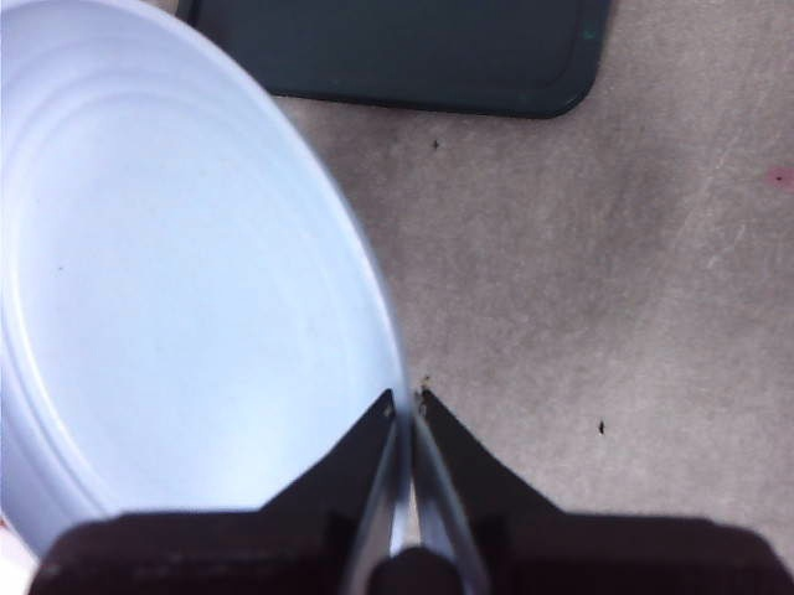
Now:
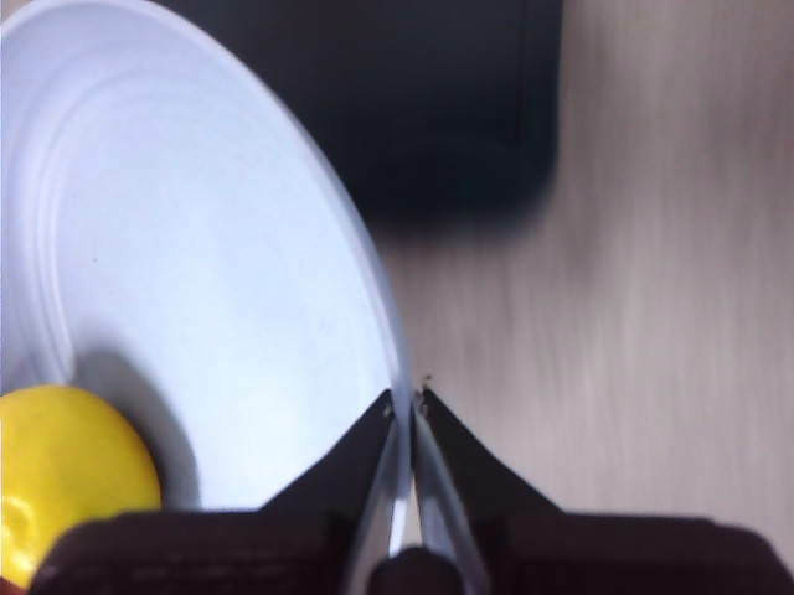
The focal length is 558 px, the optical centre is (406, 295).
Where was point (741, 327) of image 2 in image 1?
[708, 202]
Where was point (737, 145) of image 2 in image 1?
[722, 74]
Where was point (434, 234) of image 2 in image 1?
[483, 120]
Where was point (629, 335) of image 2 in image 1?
[625, 205]
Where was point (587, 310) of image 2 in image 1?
[595, 185]
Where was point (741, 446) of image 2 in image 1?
[696, 291]
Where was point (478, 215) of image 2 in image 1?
[524, 104]
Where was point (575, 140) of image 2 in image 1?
[607, 59]
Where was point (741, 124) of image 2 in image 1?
[726, 60]
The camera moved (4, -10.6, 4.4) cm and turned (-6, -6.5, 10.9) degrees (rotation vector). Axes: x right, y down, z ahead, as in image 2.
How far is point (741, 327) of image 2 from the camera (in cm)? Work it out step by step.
In image 1: (708, 202)
Lens distortion: small
With the camera's turn undone = (708, 202) rotated by (6, 6.5, -10.9) degrees = (774, 64)
Shift in y = 64 - 327 = -263 px
Pixels from centre = 64 - 295 = -231 px
Depth = (focal length * move down - pixels from centre * move ahead) / shift = (558 * (-10.6) - (-231) * 4.4) / (-263) = (-5914.8 - (-1016.4)) / (-263) = -4898.4 / (-263) = 18.6 cm
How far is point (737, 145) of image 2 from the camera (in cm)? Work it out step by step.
In image 1: (722, 74)
Lens distortion: small
With the camera's turn undone = (722, 74) rotated by (6, 6.5, -10.9) degrees = (772, -87)
Shift in y = -87 - 145 = -232 px
Pixels from centre = -87 - 295 = -382 px
Depth = (focal length * move down - pixels from centre * move ahead) / shift = (558 * (-10.6) - (-382) * 4.4) / (-232) = (-5914.8 - (-1680.8)) / (-232) = -4234 / (-232) = 18.2 cm
